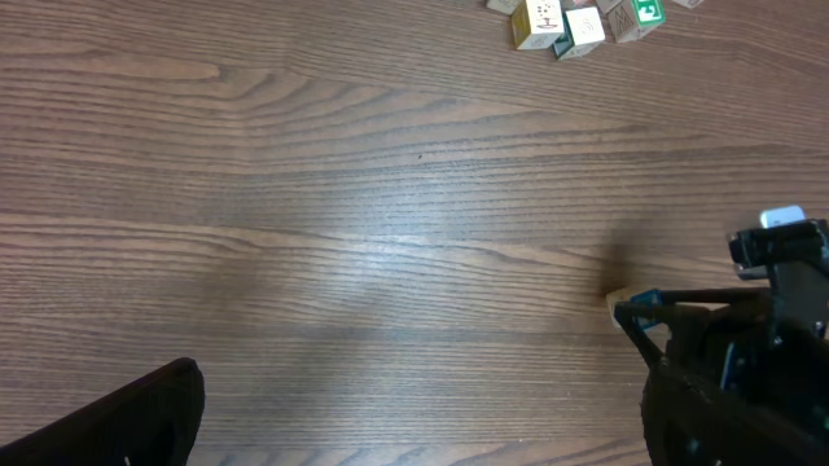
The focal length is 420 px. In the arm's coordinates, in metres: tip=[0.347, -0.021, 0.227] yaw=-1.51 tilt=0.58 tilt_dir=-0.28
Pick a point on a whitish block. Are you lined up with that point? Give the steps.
Whitish block: pixel (542, 33)
Spot straight below the gripper: (347, 304)
Offset right in the image ≈ 0.150 m
Offset up in the image ≈ 0.220 m
Image right, in the arm's axes = (cos(yaw), sin(yaw)) = (cos(-1.51), sin(-1.51)) = (0.061, -0.998)
Image up, in the arm's axes = (-sin(yaw), cos(yaw)) = (0.998, 0.061)
Move = offset right × image right + offset up × image up = 0.150 × (0.061, -0.998) + 0.220 × (0.998, 0.061) = (0.229, -0.136) m
Goal = tip + move = (0.347, -0.021) + (0.229, -0.136) = (0.576, -0.157) m
Length of the move = √(0.229² + (-0.136)²) = 0.266 m
Lined up (within 0.02 m)? 0.266 ≥ 0.02, so no
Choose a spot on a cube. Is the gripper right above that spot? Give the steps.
Cube: pixel (631, 21)
Spot straight below the gripper: (347, 304)
Offset right in the image ≈ 0.240 m
Offset up in the image ≈ 0.246 m
Image right, in the arm's axes = (cos(yaw), sin(yaw)) = (cos(-1.51), sin(-1.51)) = (0.061, -0.998)
Image up, in the arm's axes = (-sin(yaw), cos(yaw)) = (0.998, 0.061)
Move = offset right × image right + offset up × image up = 0.240 × (0.061, -0.998) + 0.246 × (0.998, 0.061) = (0.260, -0.225) m
Goal = tip + move = (0.347, -0.021) + (0.260, -0.225) = (0.607, -0.246) m
Length of the move = √(0.260² + (-0.225)²) = 0.344 m
Lined up (within 0.02 m)? 0.344 ≥ 0.02, so no
